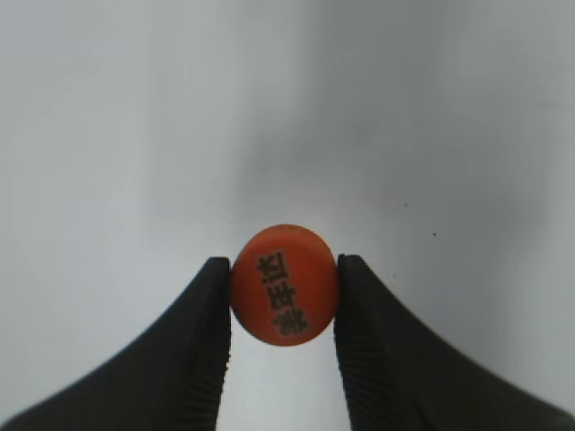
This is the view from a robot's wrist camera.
estimated width of the small orange cap seen at <285, 283> = 0.03 meters
the small orange cap seen at <285, 283> depth (from camera) = 0.10 meters
